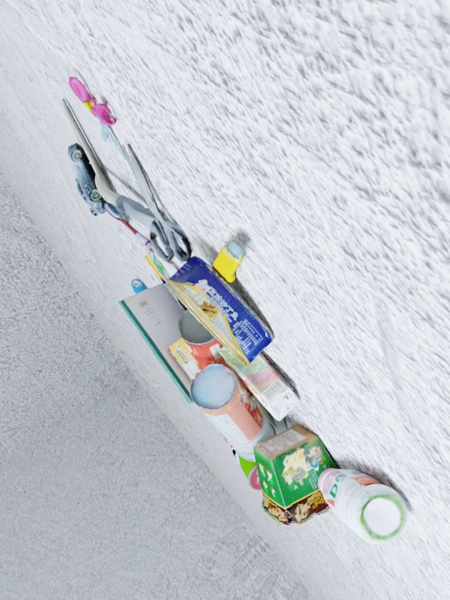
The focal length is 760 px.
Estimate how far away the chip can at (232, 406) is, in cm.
112.3
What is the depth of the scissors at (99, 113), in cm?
98.9
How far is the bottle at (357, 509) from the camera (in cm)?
97.2
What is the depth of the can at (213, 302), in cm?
94.8
